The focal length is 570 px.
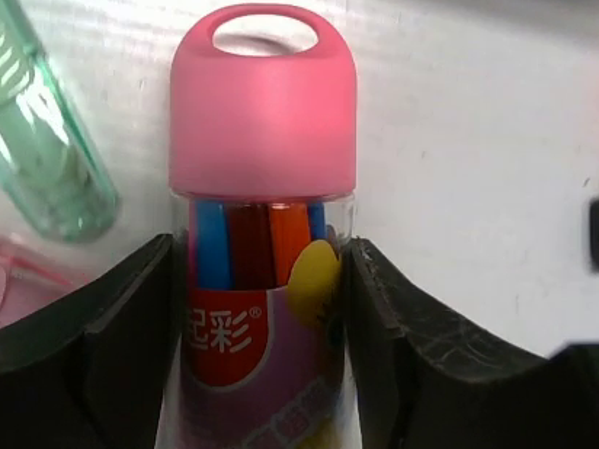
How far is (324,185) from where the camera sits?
11.9cm

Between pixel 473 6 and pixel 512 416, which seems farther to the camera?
pixel 473 6

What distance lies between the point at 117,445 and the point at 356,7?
4.66 inches

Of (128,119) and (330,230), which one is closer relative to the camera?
(330,230)

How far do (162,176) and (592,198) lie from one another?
0.423ft

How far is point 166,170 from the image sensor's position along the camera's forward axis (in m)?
0.147

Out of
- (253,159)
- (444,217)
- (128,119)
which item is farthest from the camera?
(444,217)

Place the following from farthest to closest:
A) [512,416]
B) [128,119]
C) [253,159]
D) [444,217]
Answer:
1. [444,217]
2. [128,119]
3. [253,159]
4. [512,416]

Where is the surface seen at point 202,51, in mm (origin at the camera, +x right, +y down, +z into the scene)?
(-20, -36, 116)

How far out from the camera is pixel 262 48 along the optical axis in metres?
0.145

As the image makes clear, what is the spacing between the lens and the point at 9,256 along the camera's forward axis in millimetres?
141

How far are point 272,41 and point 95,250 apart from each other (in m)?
0.071

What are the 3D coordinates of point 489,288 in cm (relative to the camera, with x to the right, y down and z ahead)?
(5.7, 1.9, 17.4)

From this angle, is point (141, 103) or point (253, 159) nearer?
point (253, 159)

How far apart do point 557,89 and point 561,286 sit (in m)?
0.061

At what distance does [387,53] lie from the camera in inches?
6.06

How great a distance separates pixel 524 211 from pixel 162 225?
0.106 meters

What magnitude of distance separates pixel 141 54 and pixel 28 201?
1.78 inches

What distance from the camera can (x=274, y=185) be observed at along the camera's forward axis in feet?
0.374

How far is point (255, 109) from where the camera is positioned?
0.112 m

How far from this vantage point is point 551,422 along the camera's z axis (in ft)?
0.137

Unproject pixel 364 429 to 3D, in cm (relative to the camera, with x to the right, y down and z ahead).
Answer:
(1.3, 4.0, 11.5)

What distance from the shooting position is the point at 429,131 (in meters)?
0.161
